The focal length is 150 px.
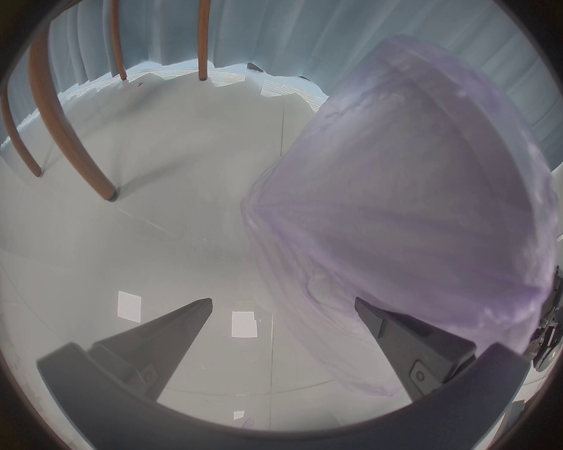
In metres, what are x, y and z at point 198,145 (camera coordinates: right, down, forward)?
(-0.157, -0.151, 0.252)

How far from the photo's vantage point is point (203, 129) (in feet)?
0.874

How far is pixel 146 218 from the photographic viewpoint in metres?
0.188

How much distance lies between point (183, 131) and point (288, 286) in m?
0.354

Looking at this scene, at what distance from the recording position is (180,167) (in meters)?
0.229

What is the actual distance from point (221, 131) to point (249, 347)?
1.271ft

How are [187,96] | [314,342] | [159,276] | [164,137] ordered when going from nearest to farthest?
[159,276] < [314,342] < [164,137] < [187,96]

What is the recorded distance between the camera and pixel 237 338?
0.180 metres

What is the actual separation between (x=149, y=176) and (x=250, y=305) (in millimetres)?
268

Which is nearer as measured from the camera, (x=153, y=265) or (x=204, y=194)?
(x=153, y=265)

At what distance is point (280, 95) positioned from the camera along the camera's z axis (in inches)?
15.32

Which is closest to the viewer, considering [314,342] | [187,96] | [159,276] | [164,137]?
[159,276]

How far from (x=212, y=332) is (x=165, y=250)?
0.429 ft

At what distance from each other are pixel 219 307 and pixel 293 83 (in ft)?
2.288

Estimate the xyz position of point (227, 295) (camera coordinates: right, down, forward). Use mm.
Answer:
(-75, 98, 196)

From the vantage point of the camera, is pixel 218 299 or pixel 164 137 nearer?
pixel 218 299

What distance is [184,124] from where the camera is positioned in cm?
25.8

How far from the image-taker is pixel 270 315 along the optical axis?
204mm

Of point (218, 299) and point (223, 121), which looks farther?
point (223, 121)

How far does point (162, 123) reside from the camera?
242 mm

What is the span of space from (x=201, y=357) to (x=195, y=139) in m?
0.369

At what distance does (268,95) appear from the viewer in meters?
0.372

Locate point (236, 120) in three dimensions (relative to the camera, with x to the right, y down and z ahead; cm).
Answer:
(-10.1, -23.8, 30.0)
